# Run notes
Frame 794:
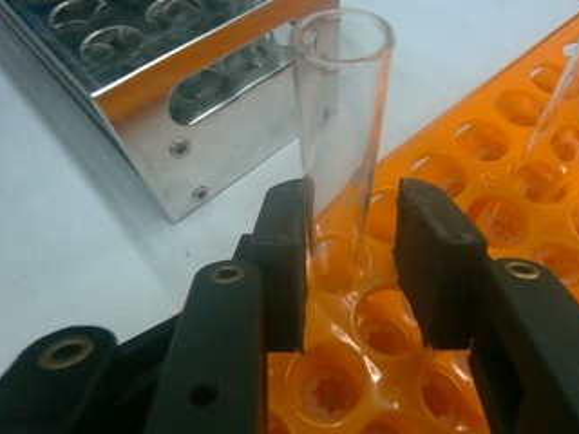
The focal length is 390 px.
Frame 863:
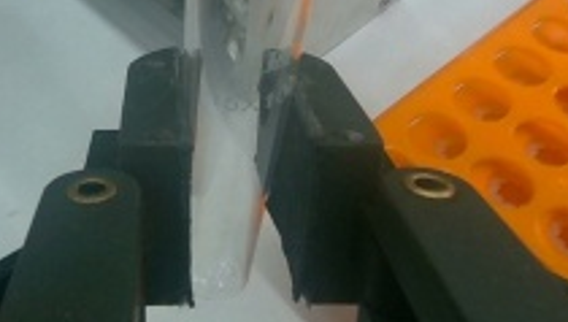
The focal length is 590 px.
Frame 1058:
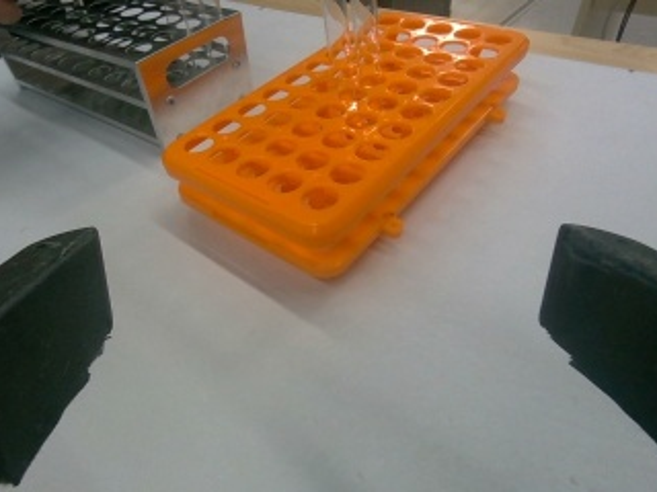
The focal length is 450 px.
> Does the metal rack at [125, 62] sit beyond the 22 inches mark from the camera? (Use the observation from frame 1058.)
Nope.
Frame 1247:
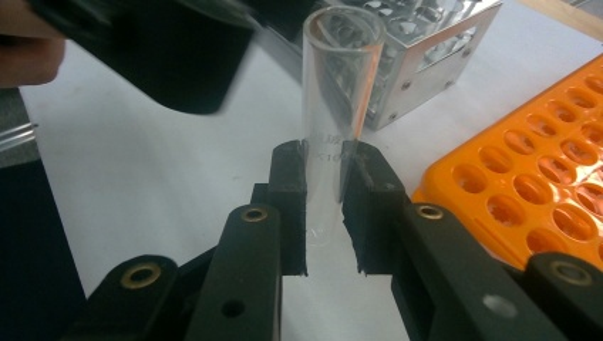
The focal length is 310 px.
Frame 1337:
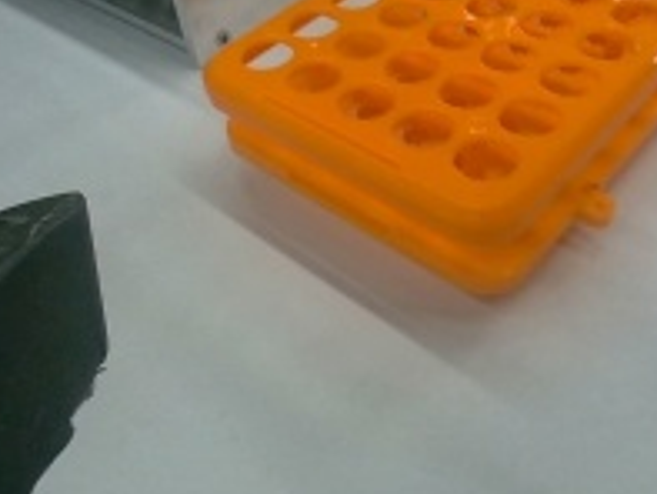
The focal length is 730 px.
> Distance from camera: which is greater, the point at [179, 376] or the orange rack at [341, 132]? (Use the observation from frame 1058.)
The orange rack at [341, 132].
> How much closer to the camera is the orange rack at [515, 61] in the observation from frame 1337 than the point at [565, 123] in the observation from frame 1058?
3.9 inches.
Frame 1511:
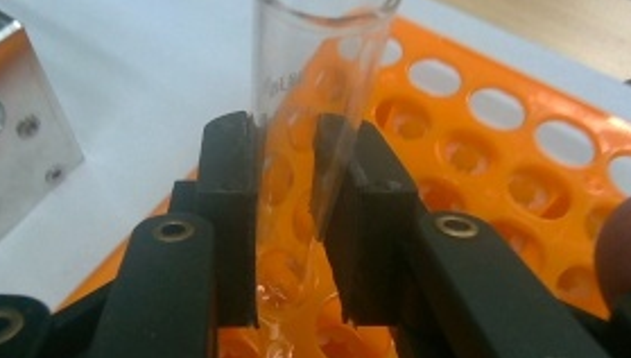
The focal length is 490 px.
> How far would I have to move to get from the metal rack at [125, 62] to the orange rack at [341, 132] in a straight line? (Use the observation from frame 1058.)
6.2 inches.
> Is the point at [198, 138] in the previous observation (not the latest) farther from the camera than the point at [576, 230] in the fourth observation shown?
Yep.
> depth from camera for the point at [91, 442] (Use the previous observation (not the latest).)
8.4 inches.
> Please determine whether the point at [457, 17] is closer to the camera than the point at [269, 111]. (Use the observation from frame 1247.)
Yep.
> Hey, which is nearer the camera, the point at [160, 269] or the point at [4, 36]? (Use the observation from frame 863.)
The point at [160, 269].
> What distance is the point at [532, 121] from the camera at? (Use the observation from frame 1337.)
8.4 inches.
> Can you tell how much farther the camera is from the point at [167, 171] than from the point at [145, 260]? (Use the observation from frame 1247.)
6.0 inches.
